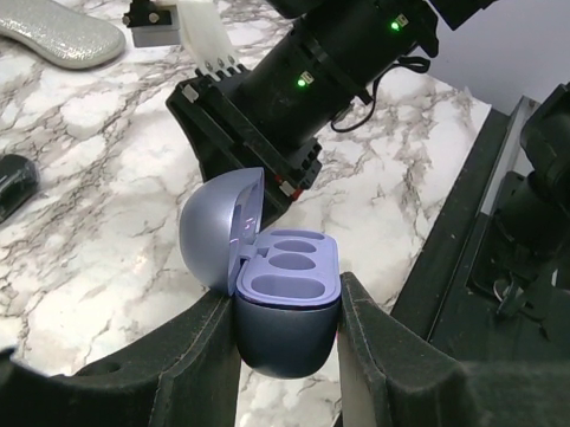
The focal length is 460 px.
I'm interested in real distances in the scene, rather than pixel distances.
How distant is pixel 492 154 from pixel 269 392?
0.41m

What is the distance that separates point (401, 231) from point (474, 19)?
0.39 metres

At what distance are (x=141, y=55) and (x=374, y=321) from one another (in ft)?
1.68

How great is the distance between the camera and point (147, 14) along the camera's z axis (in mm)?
283

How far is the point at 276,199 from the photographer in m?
0.29

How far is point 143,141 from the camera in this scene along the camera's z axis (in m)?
0.43

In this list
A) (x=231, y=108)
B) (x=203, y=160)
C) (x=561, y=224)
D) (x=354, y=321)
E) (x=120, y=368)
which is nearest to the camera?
(x=120, y=368)

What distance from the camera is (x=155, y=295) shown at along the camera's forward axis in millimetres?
328

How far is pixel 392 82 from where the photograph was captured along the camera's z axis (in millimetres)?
619

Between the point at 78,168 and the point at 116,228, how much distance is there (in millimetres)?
74

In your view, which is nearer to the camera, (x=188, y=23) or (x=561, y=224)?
(x=188, y=23)

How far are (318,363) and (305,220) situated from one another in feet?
0.96

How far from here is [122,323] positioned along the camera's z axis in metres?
0.31

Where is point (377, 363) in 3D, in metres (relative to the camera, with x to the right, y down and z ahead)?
(0.015, 0.025, 0.076)

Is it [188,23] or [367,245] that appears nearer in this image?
[188,23]

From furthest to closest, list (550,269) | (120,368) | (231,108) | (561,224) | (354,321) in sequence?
(550,269), (561,224), (231,108), (354,321), (120,368)

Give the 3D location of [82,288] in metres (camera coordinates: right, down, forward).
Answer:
(-0.138, 0.051, 0.320)

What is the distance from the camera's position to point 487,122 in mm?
605

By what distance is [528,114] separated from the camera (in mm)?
635

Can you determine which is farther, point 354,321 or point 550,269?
point 550,269

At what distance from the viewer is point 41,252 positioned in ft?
1.09

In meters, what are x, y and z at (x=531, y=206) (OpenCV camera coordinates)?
(0.218, -0.006, 0.397)

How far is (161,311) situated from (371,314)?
9.63 inches
